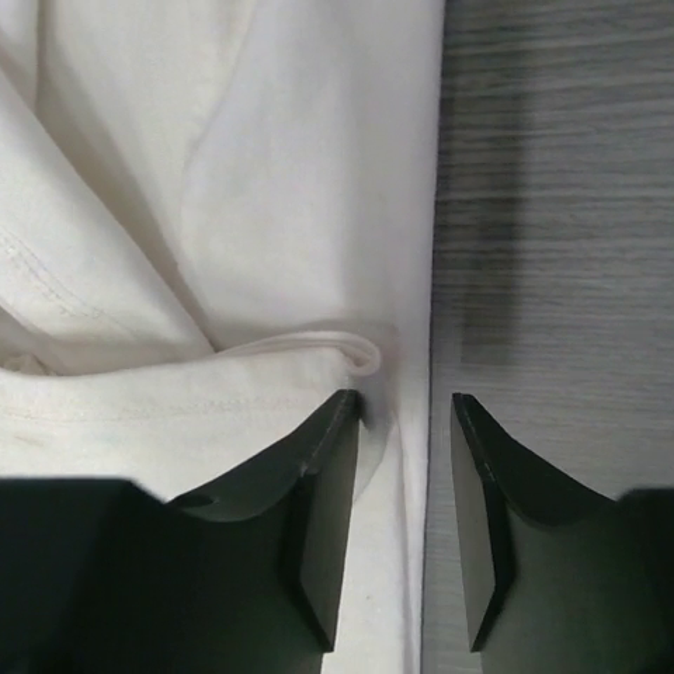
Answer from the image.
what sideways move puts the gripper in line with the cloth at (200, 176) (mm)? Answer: left 51 mm
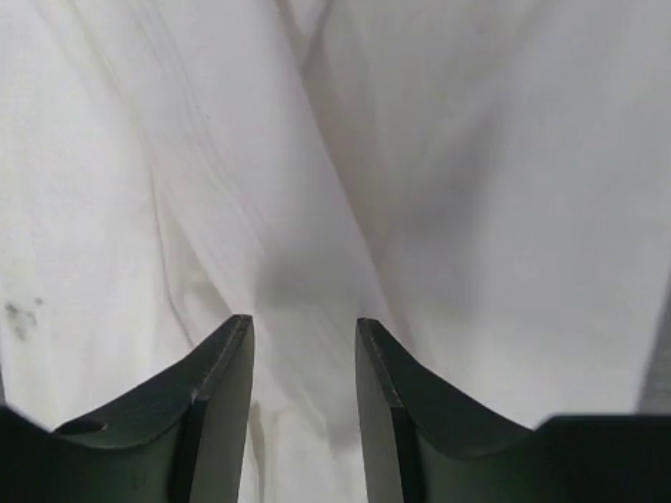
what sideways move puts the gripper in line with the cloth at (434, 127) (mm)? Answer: right 35 mm
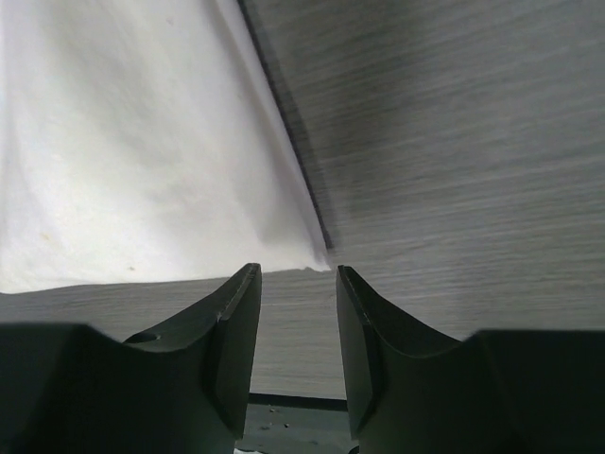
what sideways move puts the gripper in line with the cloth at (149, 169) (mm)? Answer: left 64 mm
